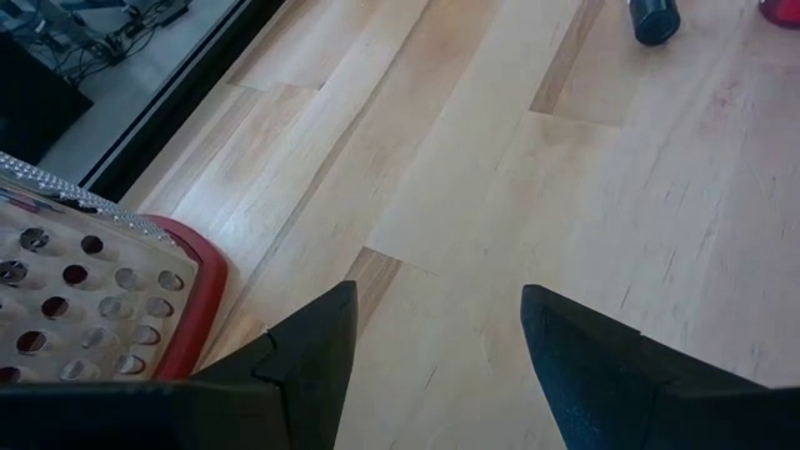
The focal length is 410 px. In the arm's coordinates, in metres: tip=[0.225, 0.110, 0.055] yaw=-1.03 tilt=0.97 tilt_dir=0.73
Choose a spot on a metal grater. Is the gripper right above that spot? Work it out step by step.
Metal grater: at (86, 288)
Where the gripper would land: (471, 357)
Error right in the image ≈ -0.136 m
Error up in the image ≈ 0.022 m
Image right, in the arm's axes = (cos(yaw), sin(yaw)) = (cos(-1.03), sin(-1.03)) = (0.515, -0.857)
Image up, in the arm's axes = (-sin(yaw), cos(yaw)) = (0.857, 0.515)
Move = error right × image right + error up × image up = -0.136 × (0.515, -0.857) + 0.022 × (0.857, 0.515) = (-0.051, 0.128) m
Goal = tip + move = (0.225, 0.110) + (-0.051, 0.128) = (0.174, 0.238) m
Length of the move = √((-0.051)² + 0.128²) = 0.138 m
Lined up (within 0.02 m)? 0.138 ≥ 0.02, so no
